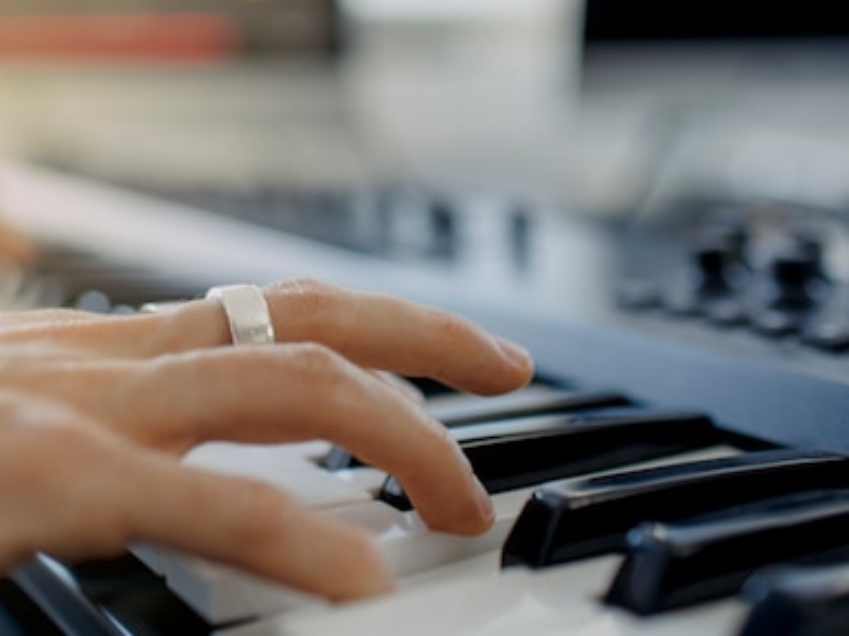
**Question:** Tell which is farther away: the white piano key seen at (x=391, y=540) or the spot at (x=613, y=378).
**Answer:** the spot at (x=613, y=378)

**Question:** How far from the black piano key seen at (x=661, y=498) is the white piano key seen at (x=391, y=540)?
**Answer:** ~55 millimeters

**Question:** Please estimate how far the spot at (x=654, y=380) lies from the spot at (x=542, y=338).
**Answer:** ~39 millimeters

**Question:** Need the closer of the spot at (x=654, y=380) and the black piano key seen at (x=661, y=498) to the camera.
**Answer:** the black piano key seen at (x=661, y=498)

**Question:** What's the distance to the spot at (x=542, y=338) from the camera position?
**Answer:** ~473 millimeters

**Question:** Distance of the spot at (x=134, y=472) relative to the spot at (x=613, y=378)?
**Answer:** ~161 millimeters

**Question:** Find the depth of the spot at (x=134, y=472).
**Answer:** ~338 millimeters

